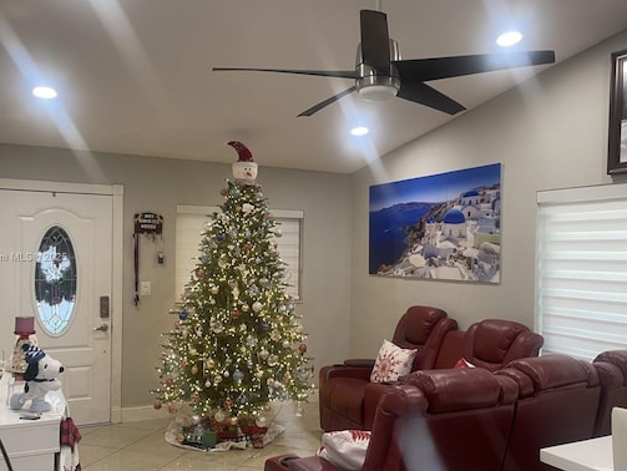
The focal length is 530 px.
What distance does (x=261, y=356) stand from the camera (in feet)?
13.6

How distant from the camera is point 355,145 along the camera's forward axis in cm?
514

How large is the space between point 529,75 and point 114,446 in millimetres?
4308

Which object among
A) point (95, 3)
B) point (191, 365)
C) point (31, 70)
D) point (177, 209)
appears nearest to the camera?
point (95, 3)

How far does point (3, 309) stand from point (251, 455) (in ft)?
7.94

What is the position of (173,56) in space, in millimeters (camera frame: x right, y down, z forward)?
(-834, -1066, 3200)

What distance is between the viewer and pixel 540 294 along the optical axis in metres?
3.85

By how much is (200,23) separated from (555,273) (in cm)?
287

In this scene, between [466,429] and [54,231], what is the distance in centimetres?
396

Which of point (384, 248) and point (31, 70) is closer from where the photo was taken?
point (31, 70)

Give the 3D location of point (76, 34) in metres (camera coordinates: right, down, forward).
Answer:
(-1.26, -1.07, 2.85)

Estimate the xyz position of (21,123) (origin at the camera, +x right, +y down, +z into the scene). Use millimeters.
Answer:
(-2221, -847, 4043)

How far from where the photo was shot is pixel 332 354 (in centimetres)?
586

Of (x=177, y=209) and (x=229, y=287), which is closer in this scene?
(x=229, y=287)

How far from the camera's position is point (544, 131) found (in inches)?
151

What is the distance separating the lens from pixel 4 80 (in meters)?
3.31

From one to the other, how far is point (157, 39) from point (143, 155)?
2.13 m

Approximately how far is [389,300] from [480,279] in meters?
1.26

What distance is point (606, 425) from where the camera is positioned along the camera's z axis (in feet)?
8.49

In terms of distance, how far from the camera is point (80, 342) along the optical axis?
4.71m

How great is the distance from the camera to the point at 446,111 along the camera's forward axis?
2704 millimetres

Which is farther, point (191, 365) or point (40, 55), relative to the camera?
point (191, 365)

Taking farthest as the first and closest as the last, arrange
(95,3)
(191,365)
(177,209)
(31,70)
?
(177,209)
(191,365)
(31,70)
(95,3)
